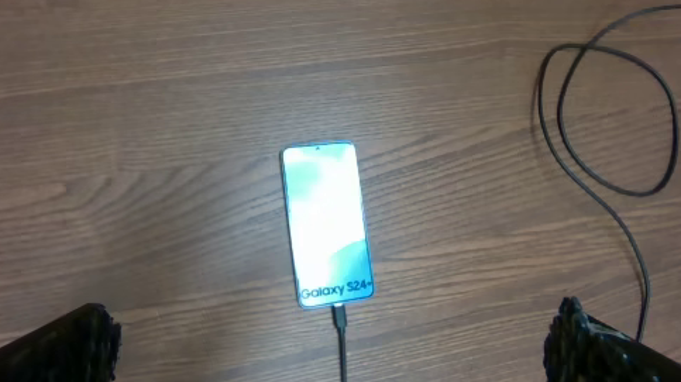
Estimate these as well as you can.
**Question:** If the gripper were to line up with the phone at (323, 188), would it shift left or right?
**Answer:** left

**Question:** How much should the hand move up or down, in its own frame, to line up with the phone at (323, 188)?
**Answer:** 14.7 centimeters down

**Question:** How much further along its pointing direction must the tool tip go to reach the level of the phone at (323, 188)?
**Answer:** 33.3 centimeters

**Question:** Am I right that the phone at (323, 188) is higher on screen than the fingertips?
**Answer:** yes

